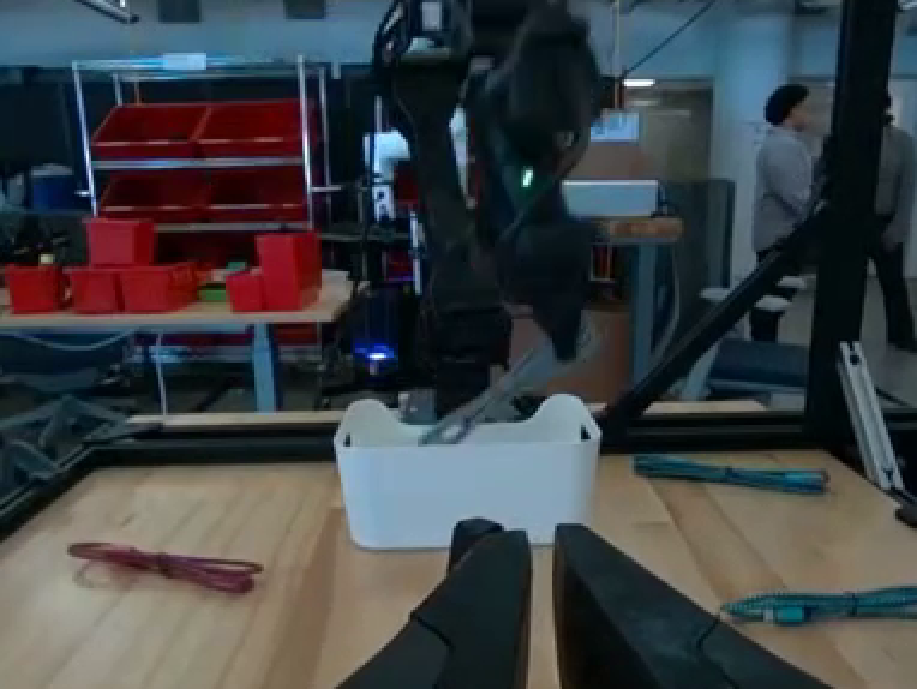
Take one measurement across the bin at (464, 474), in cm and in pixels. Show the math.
Real size: about 18.4 cm
Opposite edges: (340, 475), (596, 469)
Size in the image = sqrt((596 - 340)^2 + (475 - 469)^2) = 256 px
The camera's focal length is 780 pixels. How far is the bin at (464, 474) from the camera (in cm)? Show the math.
Depth = focal length * real size / size in the image = 780 * 18.4 / 256 = 56.1 cm
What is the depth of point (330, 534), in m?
0.60
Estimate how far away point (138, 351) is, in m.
3.37
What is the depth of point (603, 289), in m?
2.78
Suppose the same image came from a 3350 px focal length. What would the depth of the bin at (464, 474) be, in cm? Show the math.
Depth = focal length * real size / size in the image = 3350 * 18.4 / 256 = 240.8 cm
